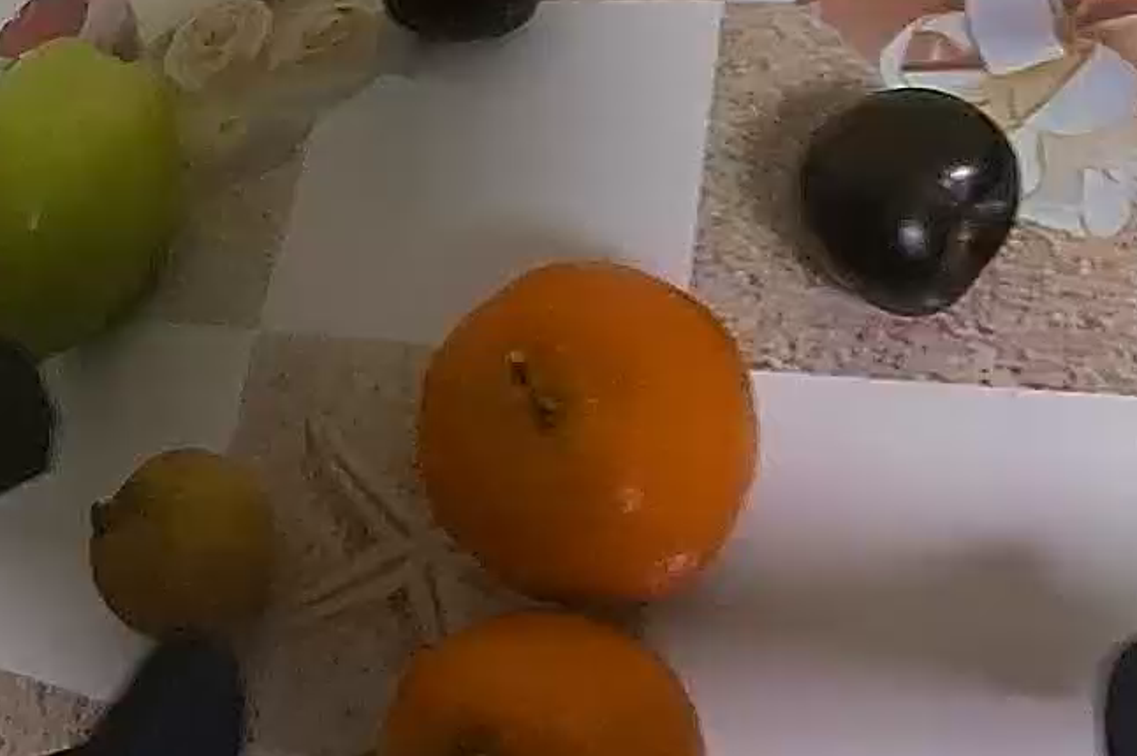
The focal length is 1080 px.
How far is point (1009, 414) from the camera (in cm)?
13.7
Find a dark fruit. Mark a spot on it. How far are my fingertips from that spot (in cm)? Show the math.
Where the fingertips would meet: pixel (673, 637), depth ≈ 12.9 cm
Dark fruit: pixel (909, 190), depth ≈ 12.7 cm
Forward = object depth - fingertip depth = 12.7 - 12.9 = -0.2 cm
Right of the fingertips ≈ 2.8 cm
Down from the fingertips ≈ -5.4 cm
Straight-line distance = √(forward² + right² + down²) = √((-0.2)² + 2.8² + (-5.4)²) = 6.1 cm
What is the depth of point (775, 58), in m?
0.161
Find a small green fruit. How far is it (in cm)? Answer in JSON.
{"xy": [57, 222], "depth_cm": 14.0}
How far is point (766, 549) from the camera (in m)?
0.136
